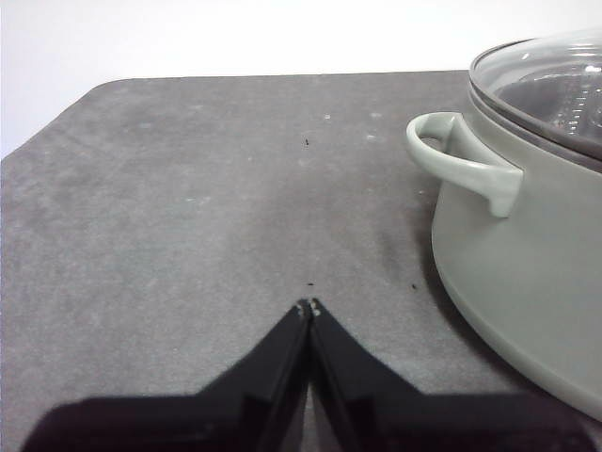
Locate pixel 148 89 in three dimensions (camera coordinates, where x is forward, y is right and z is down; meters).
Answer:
(0.694, -0.258, -0.221)

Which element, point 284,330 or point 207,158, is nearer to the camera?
point 284,330

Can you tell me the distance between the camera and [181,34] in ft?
2.311

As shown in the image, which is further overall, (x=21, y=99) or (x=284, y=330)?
(x=21, y=99)

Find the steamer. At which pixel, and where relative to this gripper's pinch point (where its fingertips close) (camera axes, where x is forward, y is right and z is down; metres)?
(527, 282), offset (0.070, 0.103, -0.001)

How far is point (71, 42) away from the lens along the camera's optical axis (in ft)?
2.309

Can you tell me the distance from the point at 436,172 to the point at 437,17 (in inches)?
24.21

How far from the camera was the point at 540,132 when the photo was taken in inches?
7.09

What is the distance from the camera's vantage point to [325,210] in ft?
1.278

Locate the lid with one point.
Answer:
[546,85]

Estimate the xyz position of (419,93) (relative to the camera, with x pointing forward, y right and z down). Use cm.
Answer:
(64.7, 16.9, -20.1)

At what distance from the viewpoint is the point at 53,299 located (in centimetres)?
30.3

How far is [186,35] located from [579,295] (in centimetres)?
70.1

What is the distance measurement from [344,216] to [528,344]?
7.73 inches

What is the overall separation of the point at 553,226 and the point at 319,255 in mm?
184

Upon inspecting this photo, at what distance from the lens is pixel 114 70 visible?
73.1 cm

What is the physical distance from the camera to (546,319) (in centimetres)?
20.0

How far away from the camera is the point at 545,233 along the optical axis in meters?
0.186
